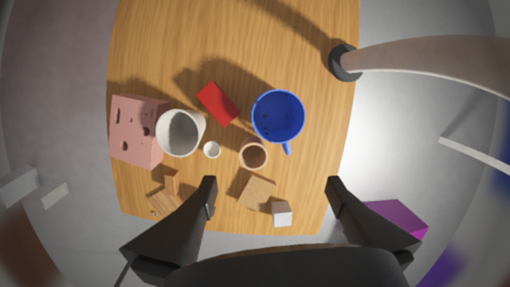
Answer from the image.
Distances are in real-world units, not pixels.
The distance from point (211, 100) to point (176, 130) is 104 mm.
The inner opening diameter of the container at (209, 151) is 34 mm.
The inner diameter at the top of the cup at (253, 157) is 48 mm.
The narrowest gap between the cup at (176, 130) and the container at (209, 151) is 19 mm.
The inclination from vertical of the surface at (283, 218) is 90 degrees.
